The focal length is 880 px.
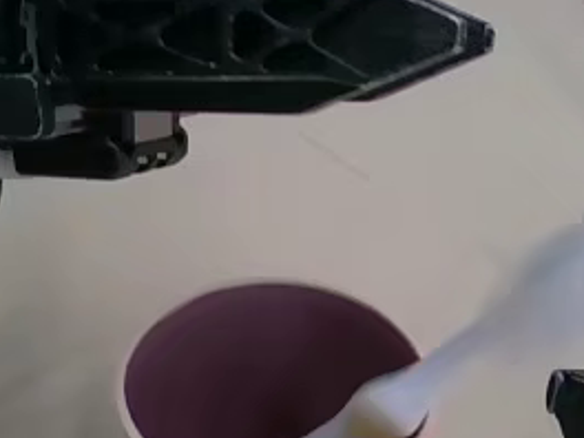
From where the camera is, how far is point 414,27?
0.530ft

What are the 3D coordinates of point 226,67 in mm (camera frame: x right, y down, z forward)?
(-13, -28, 169)

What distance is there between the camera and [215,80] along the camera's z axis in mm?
170

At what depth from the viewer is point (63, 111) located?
0.18m

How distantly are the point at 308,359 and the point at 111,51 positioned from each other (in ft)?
0.35

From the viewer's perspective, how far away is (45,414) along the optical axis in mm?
328

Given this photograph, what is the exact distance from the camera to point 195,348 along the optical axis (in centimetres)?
23.7

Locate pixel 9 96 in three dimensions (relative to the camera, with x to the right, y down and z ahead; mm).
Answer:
(-58, -25, 179)

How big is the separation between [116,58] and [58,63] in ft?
0.04

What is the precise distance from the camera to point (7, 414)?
327 mm

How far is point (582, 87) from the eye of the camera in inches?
22.25

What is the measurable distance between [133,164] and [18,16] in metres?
0.04

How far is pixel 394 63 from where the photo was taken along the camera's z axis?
163mm

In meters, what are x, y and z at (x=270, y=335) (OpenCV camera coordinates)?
(-0.006, 0.033, 0.245)

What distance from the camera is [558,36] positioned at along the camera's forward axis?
62.4cm
